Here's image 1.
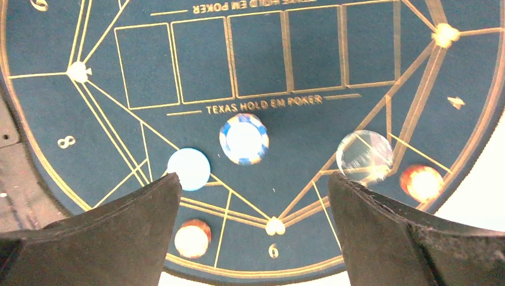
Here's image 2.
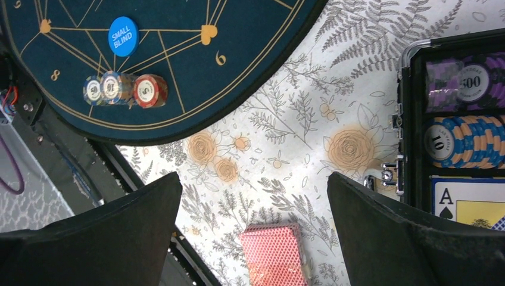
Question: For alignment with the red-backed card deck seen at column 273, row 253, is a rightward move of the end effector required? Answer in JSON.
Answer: {"answer": true}

